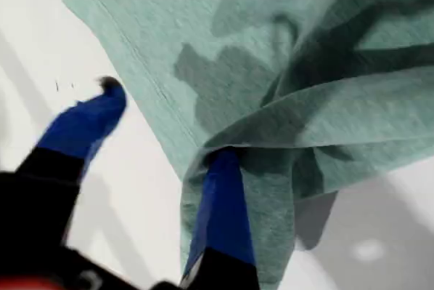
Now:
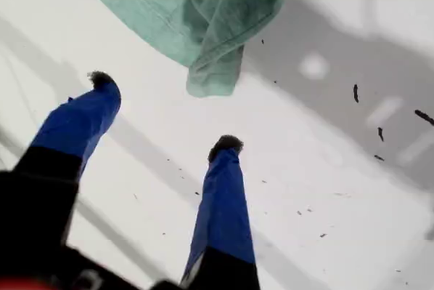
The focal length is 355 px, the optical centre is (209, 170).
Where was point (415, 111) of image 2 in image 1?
out of view
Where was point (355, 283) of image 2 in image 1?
out of view
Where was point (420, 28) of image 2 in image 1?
out of view
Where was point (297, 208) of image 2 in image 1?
out of view
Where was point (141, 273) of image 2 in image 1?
out of view
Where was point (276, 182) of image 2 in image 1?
out of view
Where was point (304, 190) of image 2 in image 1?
out of view
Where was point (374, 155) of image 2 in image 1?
out of view
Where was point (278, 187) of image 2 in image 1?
out of view
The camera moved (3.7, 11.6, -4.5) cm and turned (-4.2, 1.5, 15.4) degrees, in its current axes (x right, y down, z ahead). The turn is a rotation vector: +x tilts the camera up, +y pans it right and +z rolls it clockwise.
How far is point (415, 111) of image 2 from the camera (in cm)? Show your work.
In image 1: out of view, so can't triangulate
Estimated depth: about 20.2 cm
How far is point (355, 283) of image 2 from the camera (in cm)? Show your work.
In image 1: out of view, so can't triangulate
Estimated depth: about 28.9 cm
